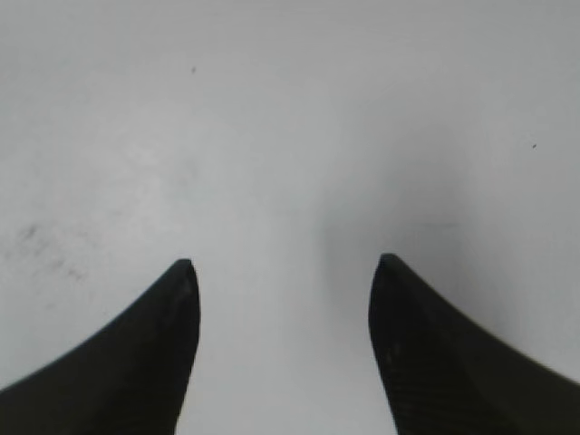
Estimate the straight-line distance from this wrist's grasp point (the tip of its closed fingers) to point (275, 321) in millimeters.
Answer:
205

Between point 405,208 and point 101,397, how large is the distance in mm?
278

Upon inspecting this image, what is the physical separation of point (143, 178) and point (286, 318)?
0.459 ft

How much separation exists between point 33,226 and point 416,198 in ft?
0.865

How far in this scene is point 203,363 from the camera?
1.035 ft

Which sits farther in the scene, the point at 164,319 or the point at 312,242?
the point at 312,242

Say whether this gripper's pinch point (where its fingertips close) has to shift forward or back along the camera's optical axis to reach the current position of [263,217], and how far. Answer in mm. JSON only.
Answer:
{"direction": "forward", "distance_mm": 190}

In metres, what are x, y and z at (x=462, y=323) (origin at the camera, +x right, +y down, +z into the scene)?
(0.033, 0.024, 0.086)

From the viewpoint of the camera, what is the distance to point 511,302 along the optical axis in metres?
0.326

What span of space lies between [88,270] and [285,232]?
137 millimetres

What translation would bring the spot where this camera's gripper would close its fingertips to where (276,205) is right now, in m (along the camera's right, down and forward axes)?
(-0.010, -0.022, 0.191)

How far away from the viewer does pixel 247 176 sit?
0.309m

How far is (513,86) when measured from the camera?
319mm

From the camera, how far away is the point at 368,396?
1.063ft

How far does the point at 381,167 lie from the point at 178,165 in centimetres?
14.2

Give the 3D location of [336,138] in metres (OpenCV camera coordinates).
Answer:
(0.031, -0.044, 0.312)

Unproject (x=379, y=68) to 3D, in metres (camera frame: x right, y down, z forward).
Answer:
(0.061, -0.093, 0.312)

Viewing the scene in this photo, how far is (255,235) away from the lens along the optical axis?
312 millimetres

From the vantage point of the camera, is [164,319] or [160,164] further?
[160,164]

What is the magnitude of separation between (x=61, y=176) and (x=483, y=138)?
293 millimetres

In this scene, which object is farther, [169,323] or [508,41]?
[508,41]

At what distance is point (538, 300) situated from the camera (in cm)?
32.7

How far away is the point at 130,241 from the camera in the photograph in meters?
0.307

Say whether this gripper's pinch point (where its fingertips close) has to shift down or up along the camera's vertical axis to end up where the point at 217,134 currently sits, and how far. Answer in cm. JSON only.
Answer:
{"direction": "up", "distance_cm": 7.1}

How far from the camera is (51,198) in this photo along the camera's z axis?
0.302 metres
